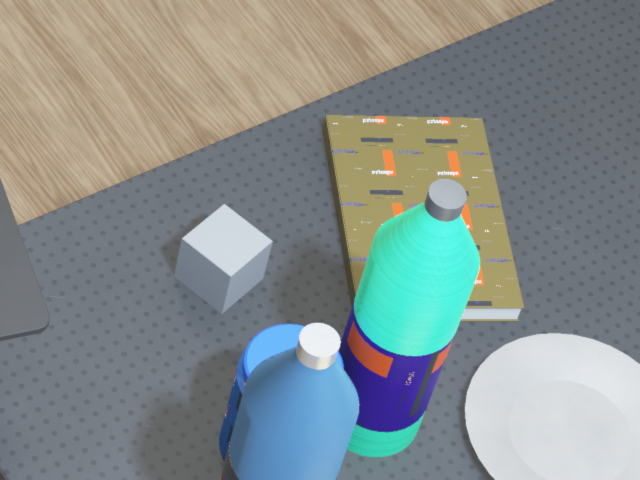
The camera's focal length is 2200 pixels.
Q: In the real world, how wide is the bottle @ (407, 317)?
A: 0.09 meters
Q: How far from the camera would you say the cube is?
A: 1.94 meters
